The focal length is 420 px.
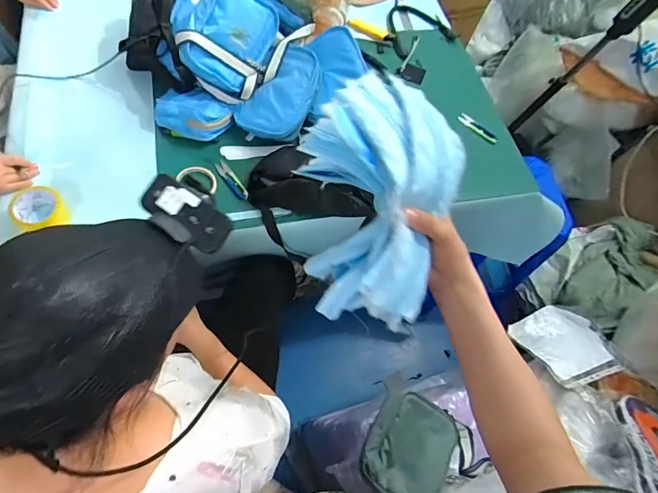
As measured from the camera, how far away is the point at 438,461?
93.2cm

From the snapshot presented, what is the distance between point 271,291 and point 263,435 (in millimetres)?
472

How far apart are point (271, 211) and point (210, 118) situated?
0.806 ft

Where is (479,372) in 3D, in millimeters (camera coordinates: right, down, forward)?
(169, 144, 493)

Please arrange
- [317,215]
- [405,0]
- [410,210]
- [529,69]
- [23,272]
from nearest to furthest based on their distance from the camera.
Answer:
[23,272] < [410,210] < [317,215] < [405,0] < [529,69]

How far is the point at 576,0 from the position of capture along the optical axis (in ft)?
5.410

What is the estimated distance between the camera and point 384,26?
1.145 metres

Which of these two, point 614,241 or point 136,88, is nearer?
point 136,88

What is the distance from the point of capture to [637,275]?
1273 millimetres

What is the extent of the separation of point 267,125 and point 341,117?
1.745ft

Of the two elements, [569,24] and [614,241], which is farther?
[569,24]

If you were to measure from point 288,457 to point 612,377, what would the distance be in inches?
37.21

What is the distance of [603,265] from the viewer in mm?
1367

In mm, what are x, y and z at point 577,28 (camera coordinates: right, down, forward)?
(906, -804, 1633)

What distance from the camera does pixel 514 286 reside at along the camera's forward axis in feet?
4.871

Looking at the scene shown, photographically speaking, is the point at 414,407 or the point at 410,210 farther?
the point at 414,407

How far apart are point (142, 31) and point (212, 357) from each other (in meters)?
0.755

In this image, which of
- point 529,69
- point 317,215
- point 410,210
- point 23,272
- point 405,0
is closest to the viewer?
point 23,272

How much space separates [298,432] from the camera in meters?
1.323

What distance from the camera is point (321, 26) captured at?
3.651 ft

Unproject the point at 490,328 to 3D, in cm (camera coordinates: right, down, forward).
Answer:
(18.2, 9.4, 49.6)

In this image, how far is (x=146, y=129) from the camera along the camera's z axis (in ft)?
3.091

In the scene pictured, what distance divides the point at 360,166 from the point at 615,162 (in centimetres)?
122.2
